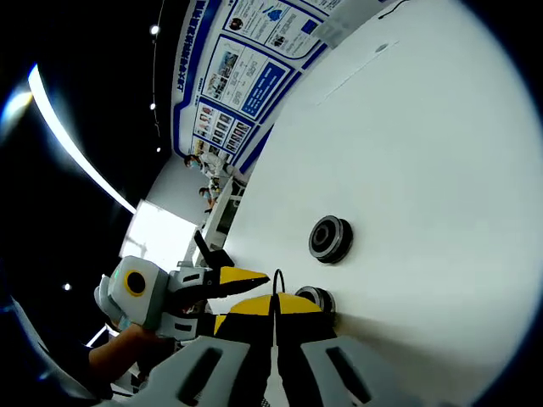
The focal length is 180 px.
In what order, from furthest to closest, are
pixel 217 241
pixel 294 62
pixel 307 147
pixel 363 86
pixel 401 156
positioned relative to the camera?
1. pixel 217 241
2. pixel 294 62
3. pixel 307 147
4. pixel 363 86
5. pixel 401 156

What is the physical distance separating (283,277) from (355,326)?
12.6 cm

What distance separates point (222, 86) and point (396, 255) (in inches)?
109.58

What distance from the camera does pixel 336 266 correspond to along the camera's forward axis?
0.151 metres

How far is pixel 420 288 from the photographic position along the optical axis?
7.4 centimetres

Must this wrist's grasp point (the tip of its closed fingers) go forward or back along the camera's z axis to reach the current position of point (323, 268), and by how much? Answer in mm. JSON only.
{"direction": "forward", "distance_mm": 39}

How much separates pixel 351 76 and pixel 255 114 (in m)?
2.509

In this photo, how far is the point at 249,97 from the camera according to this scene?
217.6 centimetres

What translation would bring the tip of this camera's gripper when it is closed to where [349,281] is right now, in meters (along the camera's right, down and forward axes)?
(0.057, -0.003, 0.003)

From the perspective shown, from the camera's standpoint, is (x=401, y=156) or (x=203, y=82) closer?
(x=401, y=156)

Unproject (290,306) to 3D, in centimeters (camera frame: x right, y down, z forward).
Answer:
(0.8, 5.2, 8.8)

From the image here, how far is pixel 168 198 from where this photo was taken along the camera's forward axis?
3.704 m

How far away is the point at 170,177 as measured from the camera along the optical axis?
3.815m

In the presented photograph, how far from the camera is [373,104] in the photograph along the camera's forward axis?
0.190 m

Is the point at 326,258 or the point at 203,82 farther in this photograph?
the point at 203,82

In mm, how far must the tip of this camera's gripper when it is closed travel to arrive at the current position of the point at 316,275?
57

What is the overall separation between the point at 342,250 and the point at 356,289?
0.036 metres

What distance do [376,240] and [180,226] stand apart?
4.207 meters

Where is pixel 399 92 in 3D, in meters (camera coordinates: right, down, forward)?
(0.155, -0.147, 0.147)

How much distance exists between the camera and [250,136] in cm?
294.5

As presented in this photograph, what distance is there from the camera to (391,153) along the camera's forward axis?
0.140 m

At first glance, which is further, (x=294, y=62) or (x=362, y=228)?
(x=294, y=62)

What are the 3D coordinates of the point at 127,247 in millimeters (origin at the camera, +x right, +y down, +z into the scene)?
(-3339, 837, 2998)

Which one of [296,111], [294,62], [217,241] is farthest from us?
[217,241]

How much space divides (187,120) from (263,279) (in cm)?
357.1

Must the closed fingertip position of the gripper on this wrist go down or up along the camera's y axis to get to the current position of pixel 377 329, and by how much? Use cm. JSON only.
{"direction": "down", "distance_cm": 1.8}

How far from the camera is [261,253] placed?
1.025ft
